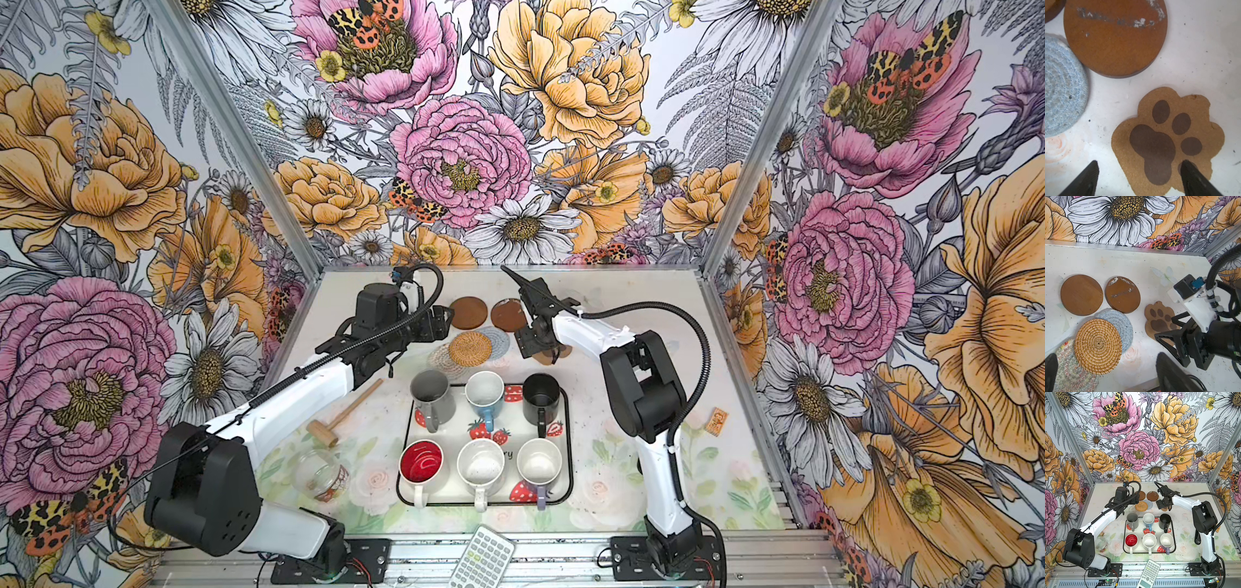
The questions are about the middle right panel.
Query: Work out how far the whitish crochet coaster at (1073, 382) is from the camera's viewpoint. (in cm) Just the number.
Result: 21.3
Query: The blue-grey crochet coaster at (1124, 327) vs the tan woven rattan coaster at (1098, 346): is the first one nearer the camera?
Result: no
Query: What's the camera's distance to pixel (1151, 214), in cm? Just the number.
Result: 43.8
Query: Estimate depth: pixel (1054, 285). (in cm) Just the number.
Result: 27.2
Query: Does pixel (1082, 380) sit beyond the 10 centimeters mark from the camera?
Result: yes
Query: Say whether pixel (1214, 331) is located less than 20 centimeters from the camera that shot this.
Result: no
